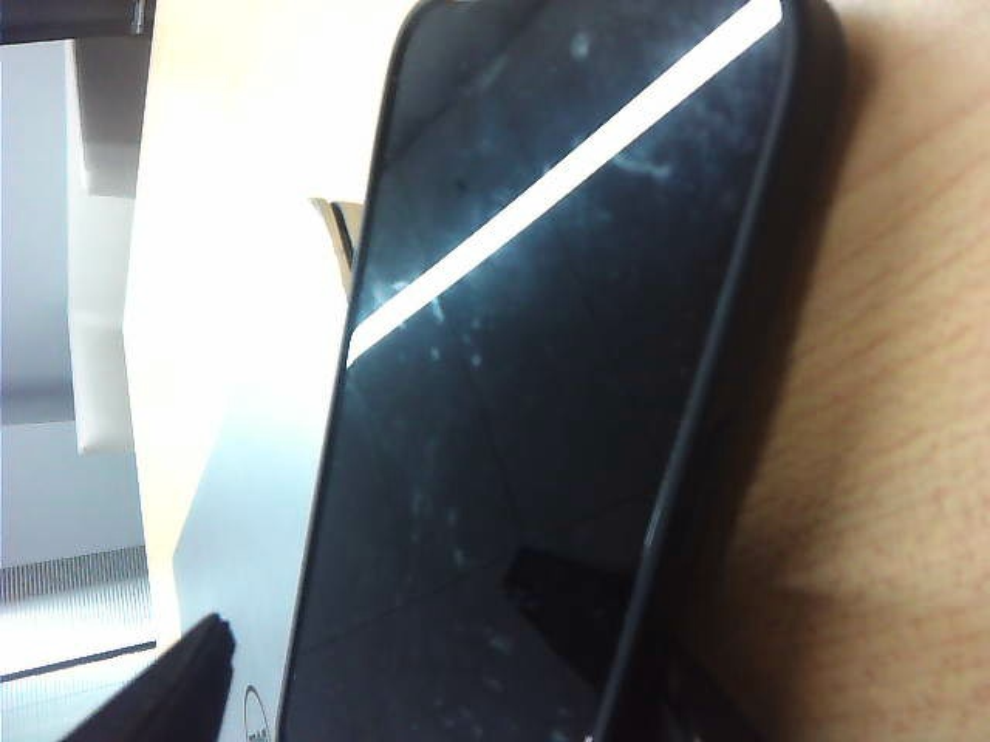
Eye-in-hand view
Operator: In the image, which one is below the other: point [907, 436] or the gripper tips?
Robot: the gripper tips
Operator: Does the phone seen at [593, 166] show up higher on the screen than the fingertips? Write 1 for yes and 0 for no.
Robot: 1
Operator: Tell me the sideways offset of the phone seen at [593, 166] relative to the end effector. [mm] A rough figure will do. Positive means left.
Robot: -20
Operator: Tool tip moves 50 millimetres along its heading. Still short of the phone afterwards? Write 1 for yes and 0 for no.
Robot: 0
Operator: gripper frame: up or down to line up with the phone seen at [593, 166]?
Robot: up
